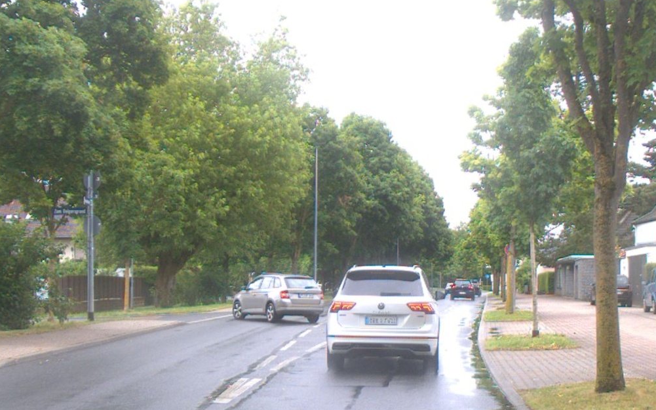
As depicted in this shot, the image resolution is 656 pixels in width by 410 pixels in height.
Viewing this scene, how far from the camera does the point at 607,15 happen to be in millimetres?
12627

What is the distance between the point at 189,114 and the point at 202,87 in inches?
134

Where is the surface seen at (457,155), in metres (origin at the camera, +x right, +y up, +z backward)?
(4.72, 1.69, -38.57)

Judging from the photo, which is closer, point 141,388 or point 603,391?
point 603,391

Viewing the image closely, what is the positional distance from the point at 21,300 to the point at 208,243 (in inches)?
1046

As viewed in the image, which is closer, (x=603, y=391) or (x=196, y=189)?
(x=603, y=391)

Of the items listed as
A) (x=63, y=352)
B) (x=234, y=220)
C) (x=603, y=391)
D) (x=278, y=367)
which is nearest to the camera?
(x=603, y=391)

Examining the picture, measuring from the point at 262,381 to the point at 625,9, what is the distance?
6733 millimetres

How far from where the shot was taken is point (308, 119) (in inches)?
2486

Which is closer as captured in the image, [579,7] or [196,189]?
[579,7]

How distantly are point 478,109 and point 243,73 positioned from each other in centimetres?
1929

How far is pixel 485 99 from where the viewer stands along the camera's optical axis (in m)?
38.4

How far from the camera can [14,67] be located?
67.1 feet

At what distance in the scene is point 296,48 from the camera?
55.9 metres

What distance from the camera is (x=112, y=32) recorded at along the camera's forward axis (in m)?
23.1

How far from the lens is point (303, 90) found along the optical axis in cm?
5607

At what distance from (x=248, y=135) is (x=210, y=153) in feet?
6.61

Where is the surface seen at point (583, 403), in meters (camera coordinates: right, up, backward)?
(2.80, -2.07, -11.44)

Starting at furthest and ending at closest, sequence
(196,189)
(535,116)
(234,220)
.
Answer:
(234,220), (196,189), (535,116)

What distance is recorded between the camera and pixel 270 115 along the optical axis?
5261 cm

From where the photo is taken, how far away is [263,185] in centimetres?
5243

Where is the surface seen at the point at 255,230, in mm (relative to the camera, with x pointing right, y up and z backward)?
(-3576, -1220, -52648)

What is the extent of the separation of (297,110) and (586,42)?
138ft
